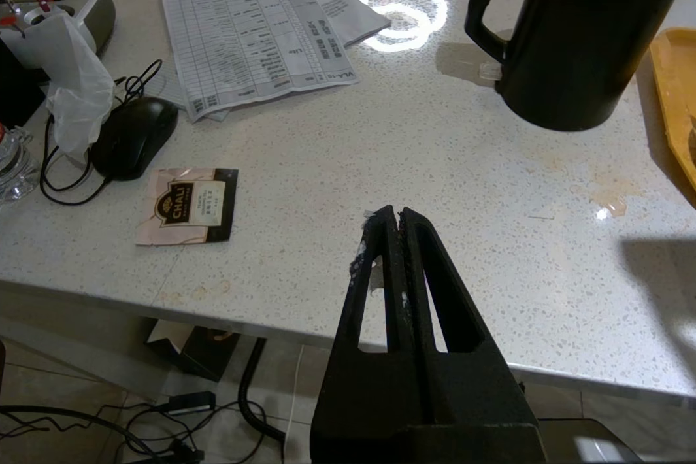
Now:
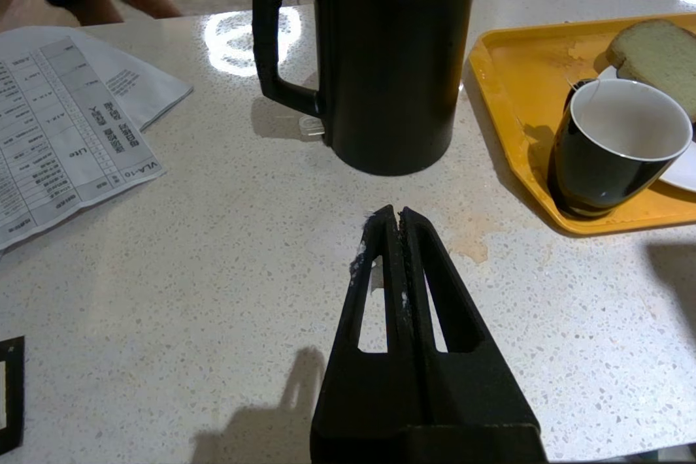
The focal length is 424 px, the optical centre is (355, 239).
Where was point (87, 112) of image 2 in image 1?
[305, 23]
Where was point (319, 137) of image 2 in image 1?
[493, 83]
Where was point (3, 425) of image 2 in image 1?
[219, 223]
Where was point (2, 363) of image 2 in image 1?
[223, 182]
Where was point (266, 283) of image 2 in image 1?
[427, 182]
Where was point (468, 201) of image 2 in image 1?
[617, 165]
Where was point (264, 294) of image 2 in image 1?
[424, 190]
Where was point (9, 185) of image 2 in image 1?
[241, 64]
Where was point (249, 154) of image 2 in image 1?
[429, 84]
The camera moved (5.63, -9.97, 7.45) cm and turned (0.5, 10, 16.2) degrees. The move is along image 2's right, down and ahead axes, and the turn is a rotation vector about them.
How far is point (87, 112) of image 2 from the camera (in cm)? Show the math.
In image 1: (305, 23)
Lens distortion: small
With the camera's turn undone = (305, 23) rotated by (-0.5, -10, -16.2) degrees = (167, 51)
Parallax in x = 167 − 87 = 80 px
Pixels from centre = 167 − 355 = -188 px
Depth = (focal length × move right − pixels from centre × move ahead) ÷ parallax = (424 × 5.63 − (-188) × 7.45) ÷ 80 = (2387.12 − (-1400.6)) ÷ 80 = 3787.72 ÷ 80 = 47.3 cm
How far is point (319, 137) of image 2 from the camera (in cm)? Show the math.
In image 1: (493, 83)
Lens distortion: small
With the camera's turn undone = (493, 83) rotated by (-0.5, -10, -16.2) degrees = (369, 71)
Parallax in y = 71 − 137 = -66 px
Pixels from centre = 71 − 239 = -168 px
Depth = (focal length × move down − pixels from centre × move ahead) ÷ parallax = (424 × (-9.97) − (-168) × 7.45) ÷ (-66) = (-4227.28 − (-1251.6)) ÷ (-66) = -2975.68 ÷ (-66) = 45.1 cm
